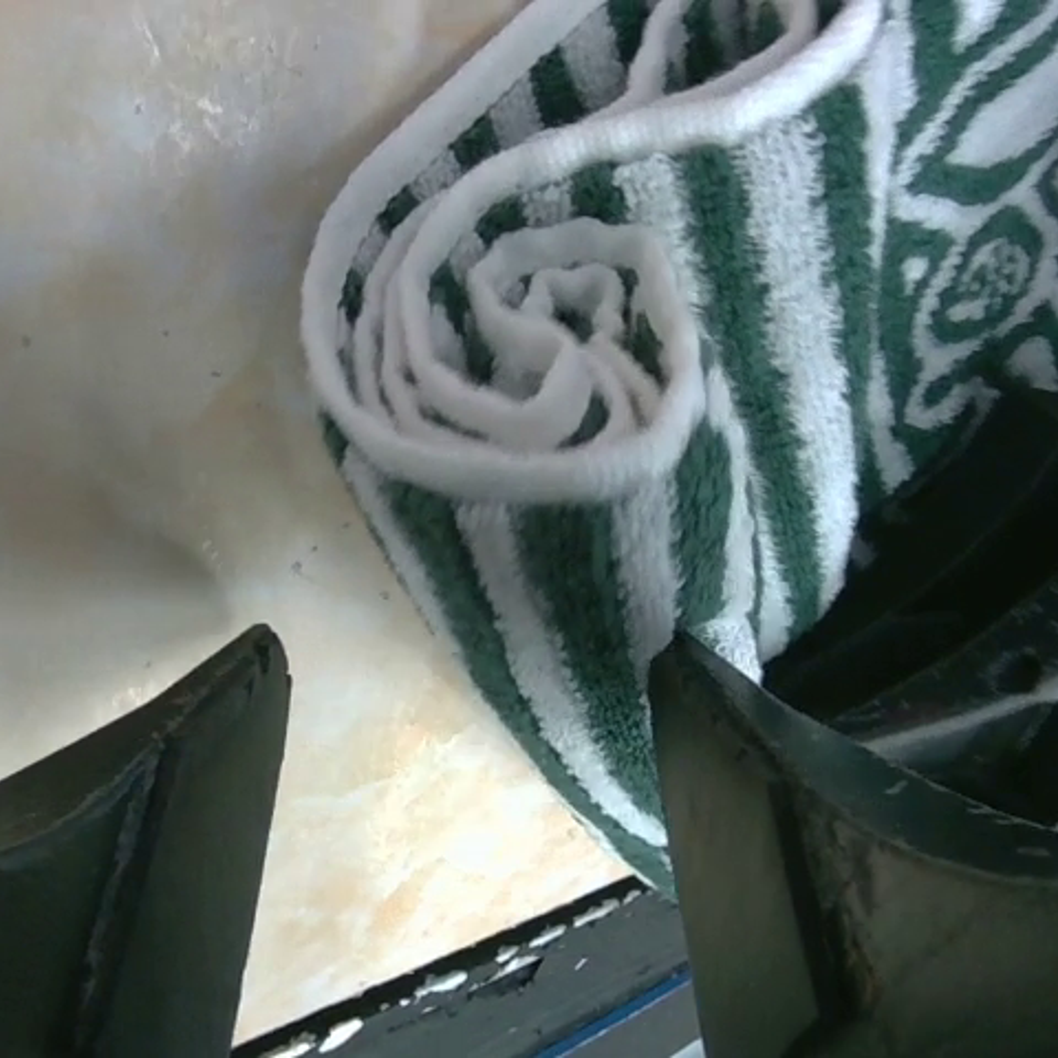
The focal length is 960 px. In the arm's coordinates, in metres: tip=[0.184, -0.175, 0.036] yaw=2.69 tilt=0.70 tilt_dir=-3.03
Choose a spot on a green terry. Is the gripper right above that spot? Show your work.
Green terry: at (699, 247)
Where the gripper would land: (465, 652)
Error right in the image ≈ 0.042 m
Error up in the image ≈ 0.057 m
Image right, in the arm's axes = (cos(yaw), sin(yaw)) = (cos(2.69), sin(2.69)) = (-0.900, 0.436)
Image up, in the arm's axes = (-sin(yaw), cos(yaw)) = (-0.436, -0.900)
Move = error right * image right + error up * image up = 0.042 * (-0.900, 0.436) + 0.057 * (-0.436, -0.900) = (-0.063, -0.033) m
New position = tip + move = (0.184, -0.175) + (-0.063, -0.033) = (0.121, -0.208) m
Length of the move = sqrt((-0.063)^2 + (-0.033)^2) = 0.071 m
Lined up (within 0.02 m)? 0.071 >= 0.02, so no
